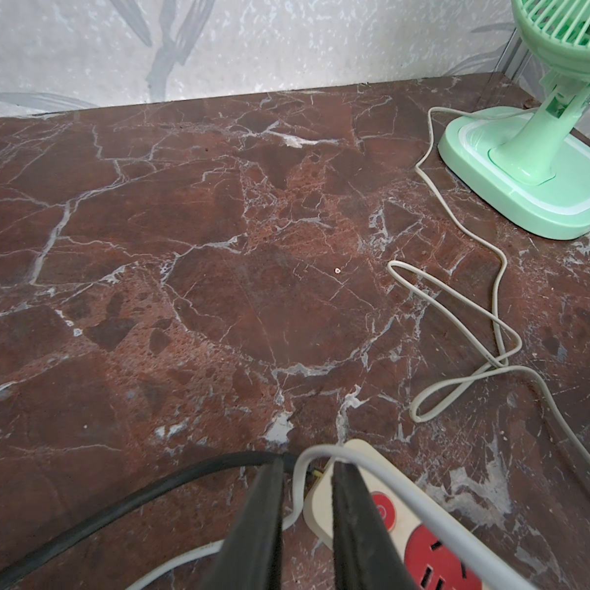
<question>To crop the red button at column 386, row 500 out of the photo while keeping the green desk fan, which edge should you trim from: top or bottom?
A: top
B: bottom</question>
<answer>B</answer>
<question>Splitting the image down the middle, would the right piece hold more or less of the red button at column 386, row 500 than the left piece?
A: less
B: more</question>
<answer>B</answer>
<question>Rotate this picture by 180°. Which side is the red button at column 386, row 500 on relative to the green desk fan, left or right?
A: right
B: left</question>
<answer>A</answer>
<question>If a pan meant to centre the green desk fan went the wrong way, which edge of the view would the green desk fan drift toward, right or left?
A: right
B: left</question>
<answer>A</answer>
